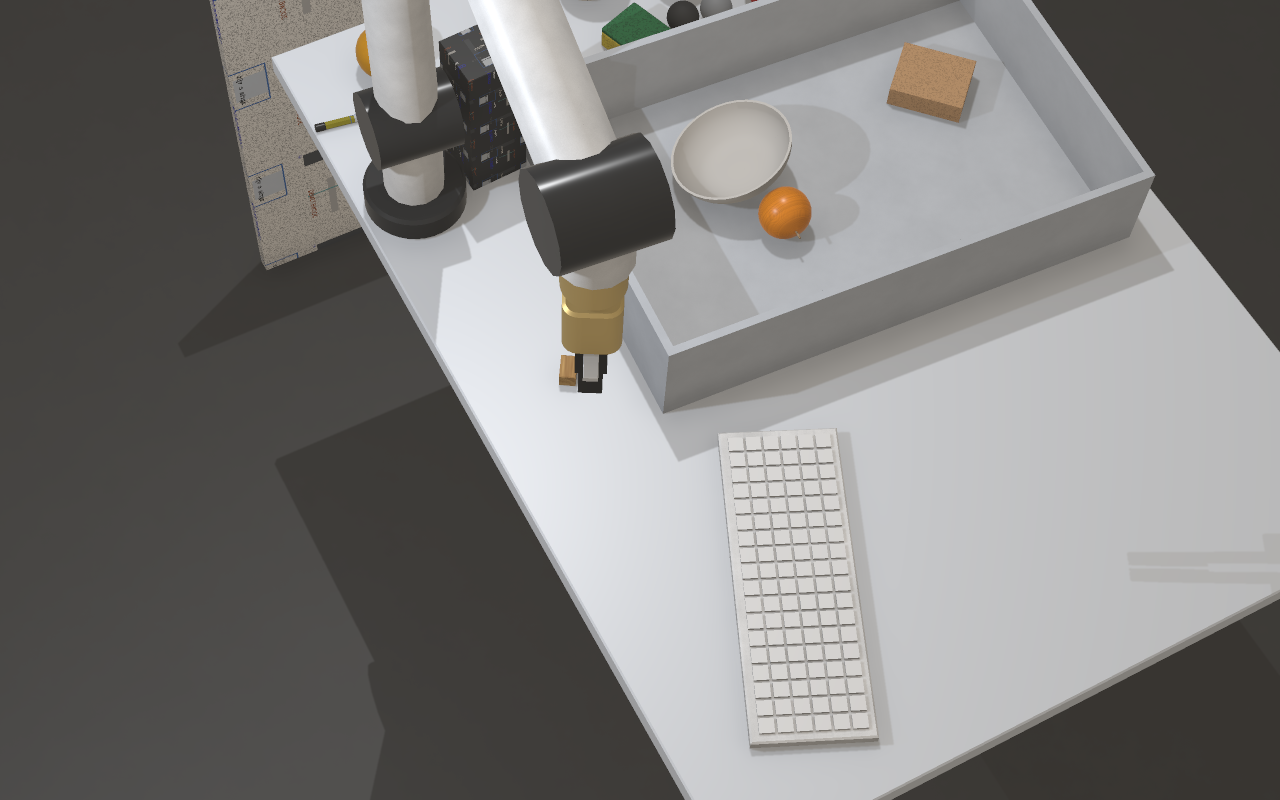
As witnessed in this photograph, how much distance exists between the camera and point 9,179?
328.5 centimetres

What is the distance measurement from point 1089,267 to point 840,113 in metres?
0.350

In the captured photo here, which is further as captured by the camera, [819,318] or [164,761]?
[164,761]

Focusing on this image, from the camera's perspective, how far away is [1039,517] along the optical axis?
2264 millimetres

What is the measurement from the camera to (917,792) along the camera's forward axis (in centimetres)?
283.7

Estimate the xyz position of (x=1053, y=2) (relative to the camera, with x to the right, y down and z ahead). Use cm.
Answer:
(69.7, -67.0, 355.9)

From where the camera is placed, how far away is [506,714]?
286.9 cm

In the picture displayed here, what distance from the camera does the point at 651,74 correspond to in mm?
2471

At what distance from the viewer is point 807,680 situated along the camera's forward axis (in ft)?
7.026

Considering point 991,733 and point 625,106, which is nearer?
point 991,733

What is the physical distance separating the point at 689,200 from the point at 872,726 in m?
0.675

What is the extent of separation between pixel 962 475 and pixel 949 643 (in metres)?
0.200

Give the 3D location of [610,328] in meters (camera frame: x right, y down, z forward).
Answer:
(-0.025, -0.060, 1.765)

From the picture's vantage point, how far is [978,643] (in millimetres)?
2186

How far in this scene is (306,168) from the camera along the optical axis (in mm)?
3065

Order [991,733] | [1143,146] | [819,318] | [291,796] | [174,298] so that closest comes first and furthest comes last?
1. [991,733]
2. [819,318]
3. [291,796]
4. [174,298]
5. [1143,146]

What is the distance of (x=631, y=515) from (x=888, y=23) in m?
0.754
